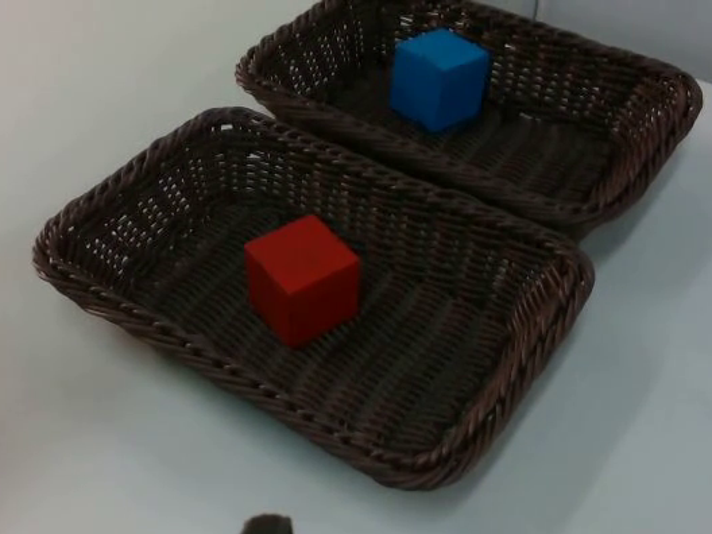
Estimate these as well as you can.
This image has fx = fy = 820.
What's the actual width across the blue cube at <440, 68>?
Something like 0.070 m.

